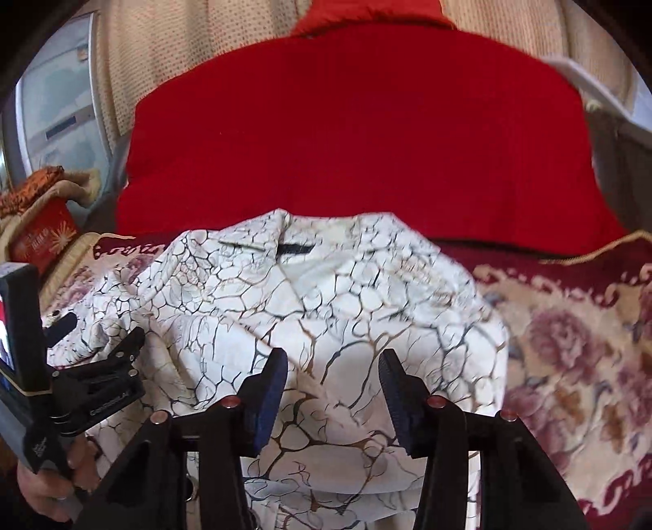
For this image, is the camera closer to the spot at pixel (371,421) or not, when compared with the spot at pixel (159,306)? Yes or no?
yes
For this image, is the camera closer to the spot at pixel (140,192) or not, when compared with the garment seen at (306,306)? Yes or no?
no
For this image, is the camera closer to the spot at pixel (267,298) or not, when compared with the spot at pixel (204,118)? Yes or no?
yes
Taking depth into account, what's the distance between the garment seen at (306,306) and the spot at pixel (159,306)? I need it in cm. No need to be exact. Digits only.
20
